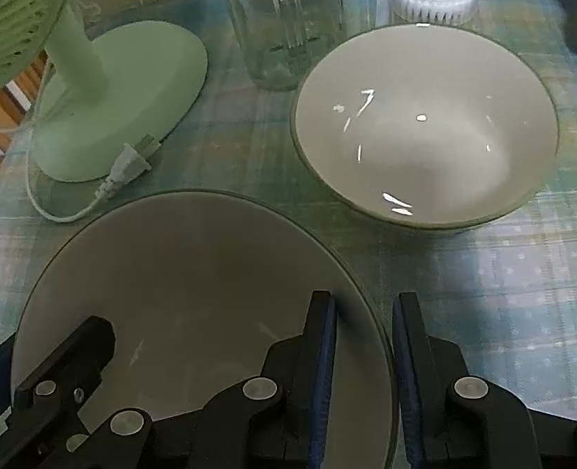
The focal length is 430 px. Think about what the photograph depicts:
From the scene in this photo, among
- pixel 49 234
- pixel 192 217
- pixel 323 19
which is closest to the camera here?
pixel 192 217

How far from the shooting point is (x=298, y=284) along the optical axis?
0.135 metres

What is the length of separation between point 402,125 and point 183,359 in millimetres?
161

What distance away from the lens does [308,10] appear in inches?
8.76

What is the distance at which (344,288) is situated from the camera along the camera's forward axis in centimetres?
11.6

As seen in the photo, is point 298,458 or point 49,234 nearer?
point 298,458

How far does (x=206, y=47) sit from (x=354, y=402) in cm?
31.3

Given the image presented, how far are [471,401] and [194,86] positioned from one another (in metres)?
0.297

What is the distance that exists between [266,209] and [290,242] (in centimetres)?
1.2

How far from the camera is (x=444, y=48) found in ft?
0.665

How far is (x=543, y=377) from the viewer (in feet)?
0.577

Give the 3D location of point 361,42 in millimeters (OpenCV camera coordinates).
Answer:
(36, -101, 208)

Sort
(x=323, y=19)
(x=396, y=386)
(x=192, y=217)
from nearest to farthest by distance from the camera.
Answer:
(x=396, y=386) → (x=192, y=217) → (x=323, y=19)

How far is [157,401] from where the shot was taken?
6.46 inches

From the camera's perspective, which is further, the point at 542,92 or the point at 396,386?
the point at 542,92

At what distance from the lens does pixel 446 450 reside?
66 millimetres

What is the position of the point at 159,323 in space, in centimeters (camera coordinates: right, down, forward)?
(-5.2, 3.6, 16.5)

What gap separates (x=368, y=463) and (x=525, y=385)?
12.1 cm

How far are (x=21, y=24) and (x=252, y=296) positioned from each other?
0.175 metres

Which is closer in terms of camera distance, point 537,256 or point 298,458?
point 298,458

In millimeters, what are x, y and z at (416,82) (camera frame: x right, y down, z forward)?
(68, -82, 214)

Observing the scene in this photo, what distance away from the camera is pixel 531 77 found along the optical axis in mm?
175

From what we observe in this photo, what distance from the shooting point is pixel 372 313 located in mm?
108
